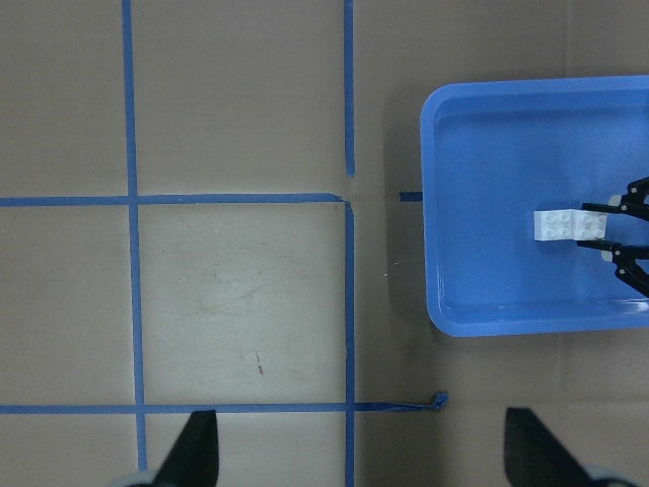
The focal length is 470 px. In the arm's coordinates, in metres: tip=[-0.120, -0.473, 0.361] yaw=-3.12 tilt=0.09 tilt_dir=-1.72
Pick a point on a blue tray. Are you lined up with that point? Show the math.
Blue tray: pixel (512, 149)
Going straight down, the gripper lands at: (336, 286)
Offset right in the picture ~ 0.198 m
Offset up in the picture ~ 0.148 m
Picture right, in the arm's axes = (cos(yaw), sin(yaw)) = (cos(-3.12), sin(-3.12)) = (-1.000, -0.022)
Picture up, in the arm's axes = (-sin(yaw), cos(yaw)) = (0.022, -1.000)
Move = offset right * picture right + offset up * picture up = 0.198 * (-1.000, -0.022) + 0.148 * (0.022, -1.000) = (-0.195, -0.152) m
Target = tip + move = (-0.120, -0.473) + (-0.195, -0.152) = (-0.315, -0.625) m
Length of the move = sqrt((-0.195)**2 + (-0.152)**2) = 0.247 m
Lined up (within 0.02 m)? 0.247 >= 0.02, so no
